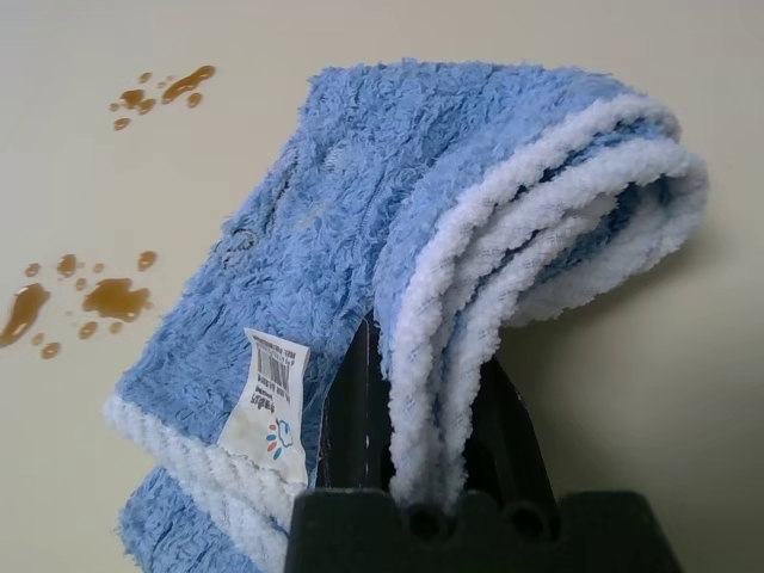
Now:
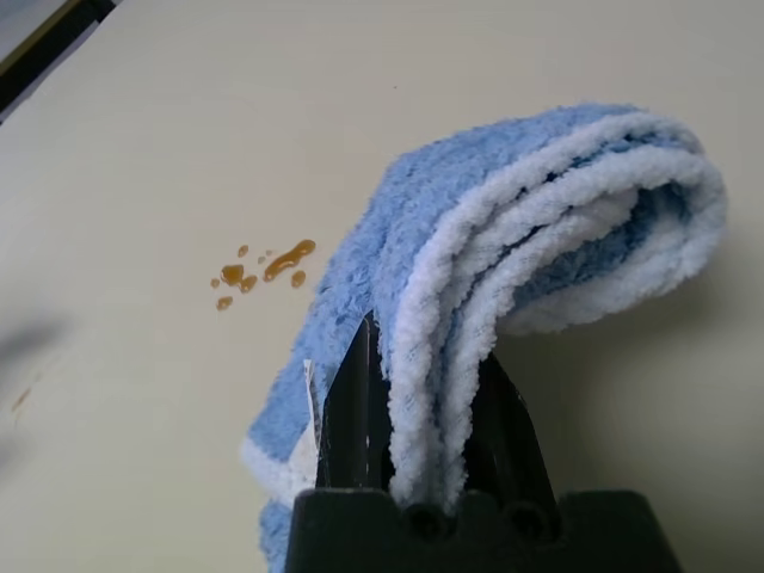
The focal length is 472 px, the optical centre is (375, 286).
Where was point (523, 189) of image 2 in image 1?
moved
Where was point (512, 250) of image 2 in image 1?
moved
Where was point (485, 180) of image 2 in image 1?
moved
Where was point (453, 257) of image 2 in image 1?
moved
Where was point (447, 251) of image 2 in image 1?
moved
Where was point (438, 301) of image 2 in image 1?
moved
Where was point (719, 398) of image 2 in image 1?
hidden
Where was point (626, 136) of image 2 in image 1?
on the gripper
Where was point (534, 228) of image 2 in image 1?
moved
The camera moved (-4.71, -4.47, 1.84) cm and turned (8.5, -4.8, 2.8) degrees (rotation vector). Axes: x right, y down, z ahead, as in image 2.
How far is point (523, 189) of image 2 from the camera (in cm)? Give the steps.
Match in image 1: it moved, so can't triangulate
Estimated depth: about 8.8 cm
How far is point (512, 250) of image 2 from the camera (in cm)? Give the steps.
Match in image 1: it moved, so can't triangulate
Estimated depth: about 9.0 cm
